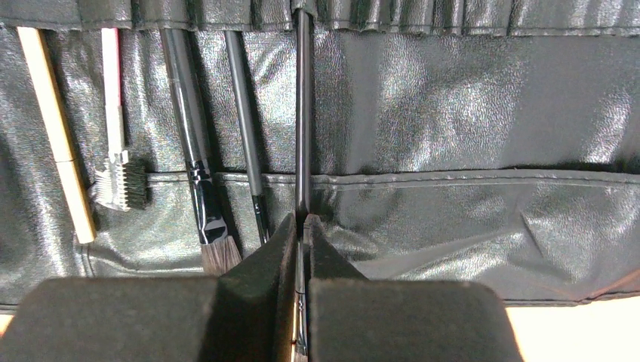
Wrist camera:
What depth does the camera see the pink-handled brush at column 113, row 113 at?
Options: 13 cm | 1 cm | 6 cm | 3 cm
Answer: 13 cm
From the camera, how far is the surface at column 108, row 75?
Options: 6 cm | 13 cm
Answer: 13 cm
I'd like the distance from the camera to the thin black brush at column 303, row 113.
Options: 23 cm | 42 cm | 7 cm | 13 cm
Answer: 13 cm
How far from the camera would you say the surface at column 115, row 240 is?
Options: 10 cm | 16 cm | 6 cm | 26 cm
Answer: 16 cm
